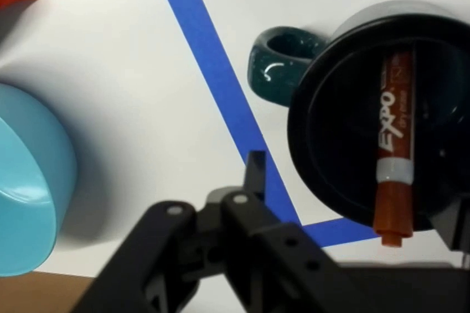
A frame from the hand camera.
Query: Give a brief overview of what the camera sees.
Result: A black robotic gripper reaches over a white surface marked with blue tape. A dark mug with a marker in it is on the right, and a light blue bowl is partly visible on the left. A bit of something red shows in the top left corner.
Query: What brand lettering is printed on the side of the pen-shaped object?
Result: EXPO, in white letters
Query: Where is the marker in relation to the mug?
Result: The marker is inside the mug, with its cap end at the rim.
Query: What is the maximum extent of the marker @ (x=393, y=149) in cm? Roughly is fine. Spell it out.
Result: Ten centimetres.
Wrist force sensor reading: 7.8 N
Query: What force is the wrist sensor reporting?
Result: 7.8 N
